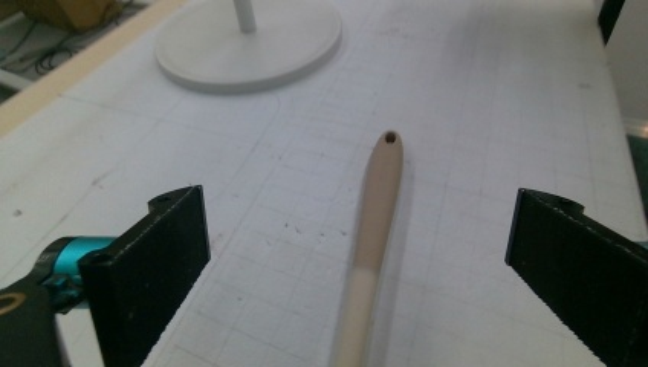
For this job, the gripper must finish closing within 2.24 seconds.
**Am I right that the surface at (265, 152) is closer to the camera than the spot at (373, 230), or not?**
nope

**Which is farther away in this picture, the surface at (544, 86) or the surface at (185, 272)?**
the surface at (544, 86)

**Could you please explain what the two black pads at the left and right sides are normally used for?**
They are normally used to grip and hold objects between them.

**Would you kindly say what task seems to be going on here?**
Probably reaching to grasp a long beige handle

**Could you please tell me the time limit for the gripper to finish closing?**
2.24 seconds

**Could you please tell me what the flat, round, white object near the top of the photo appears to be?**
The base of a stand

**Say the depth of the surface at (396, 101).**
around 298 millimetres

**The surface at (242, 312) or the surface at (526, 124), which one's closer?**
the surface at (242, 312)

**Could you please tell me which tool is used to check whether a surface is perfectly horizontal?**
A spirit level

